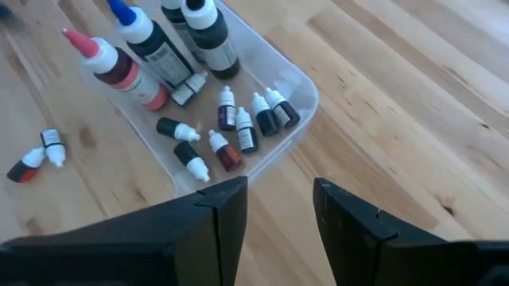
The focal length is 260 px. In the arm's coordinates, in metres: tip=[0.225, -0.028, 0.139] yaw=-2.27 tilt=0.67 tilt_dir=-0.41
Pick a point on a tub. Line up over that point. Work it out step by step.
Tub: pixel (306, 90)
Spot straight below the gripper: (303, 203)
Offset right in the image ≈ 0.008 m
Offset up in the image ≈ 0.120 m
Image right, in the arm's axes = (cos(yaw), sin(yaw)) = (cos(-2.27), sin(-2.27)) = (-0.644, -0.765)
Image up, in the arm's axes = (-sin(yaw), cos(yaw)) = (0.765, -0.644)
Move = offset right · image right + offset up · image up = 0.008 · (-0.644, -0.765) + 0.120 · (0.765, -0.644) = (0.087, -0.083) m
Target = tip + move = (0.225, -0.028) + (0.087, -0.083) = (0.312, -0.111) m
Distance to move = √(0.087² + (-0.083)²) = 0.120 m
Lined up already (within 0.02 m)? 0.120 ≥ 0.02, so no
